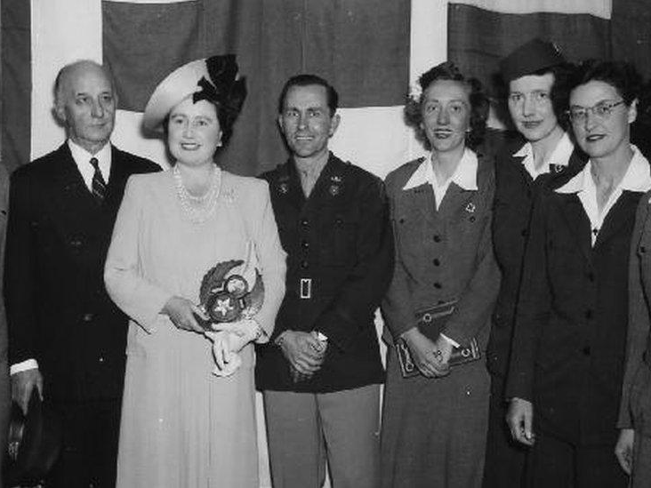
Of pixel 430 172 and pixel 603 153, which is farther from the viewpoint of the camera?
pixel 430 172

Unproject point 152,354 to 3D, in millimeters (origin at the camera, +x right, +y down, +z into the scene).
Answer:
(-611, 389, 2978)

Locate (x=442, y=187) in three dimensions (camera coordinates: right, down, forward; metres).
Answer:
(0.50, -0.24, 3.63)

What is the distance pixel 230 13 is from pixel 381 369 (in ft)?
6.29

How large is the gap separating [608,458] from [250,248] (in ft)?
4.75

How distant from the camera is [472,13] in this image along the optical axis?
424 cm

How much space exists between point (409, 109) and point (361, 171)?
1.69 ft

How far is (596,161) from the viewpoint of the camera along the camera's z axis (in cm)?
310

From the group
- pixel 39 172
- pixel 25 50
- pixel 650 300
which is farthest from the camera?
pixel 25 50

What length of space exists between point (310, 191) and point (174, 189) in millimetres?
707

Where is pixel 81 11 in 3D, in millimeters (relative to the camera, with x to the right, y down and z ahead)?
(-1197, -1143, 4124)

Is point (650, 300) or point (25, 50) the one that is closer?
point (650, 300)

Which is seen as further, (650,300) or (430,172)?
(430,172)

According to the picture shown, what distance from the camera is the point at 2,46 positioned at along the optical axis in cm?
404

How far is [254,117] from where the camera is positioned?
4.24 meters

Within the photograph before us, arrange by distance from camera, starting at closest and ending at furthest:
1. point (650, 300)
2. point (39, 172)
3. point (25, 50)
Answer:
point (650, 300), point (39, 172), point (25, 50)

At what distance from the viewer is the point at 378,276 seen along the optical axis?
3490 mm

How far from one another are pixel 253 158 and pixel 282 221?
80 cm

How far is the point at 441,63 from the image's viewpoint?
3.98m

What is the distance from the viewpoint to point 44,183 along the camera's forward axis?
3304 mm

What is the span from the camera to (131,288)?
293 cm

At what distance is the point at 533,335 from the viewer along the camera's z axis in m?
3.14

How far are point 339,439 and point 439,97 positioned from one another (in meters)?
1.49
